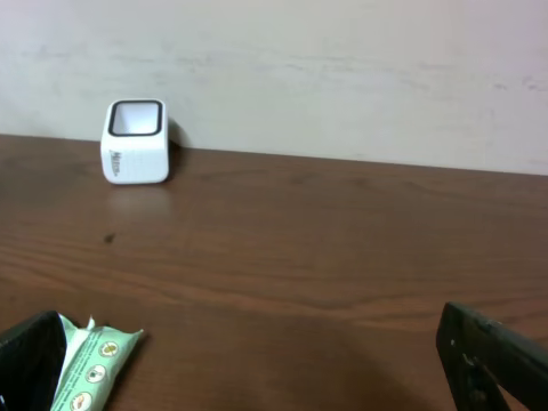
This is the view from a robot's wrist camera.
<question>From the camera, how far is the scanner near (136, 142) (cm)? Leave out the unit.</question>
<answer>47.3</answer>
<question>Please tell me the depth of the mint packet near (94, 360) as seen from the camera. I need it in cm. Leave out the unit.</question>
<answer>23.8</answer>
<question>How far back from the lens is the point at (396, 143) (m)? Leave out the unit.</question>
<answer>0.601</answer>
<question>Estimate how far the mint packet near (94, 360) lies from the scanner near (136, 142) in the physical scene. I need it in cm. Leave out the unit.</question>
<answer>30.6</answer>
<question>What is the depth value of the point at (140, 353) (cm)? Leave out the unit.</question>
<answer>27.5</answer>
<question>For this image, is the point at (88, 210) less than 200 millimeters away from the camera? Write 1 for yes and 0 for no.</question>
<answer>0</answer>
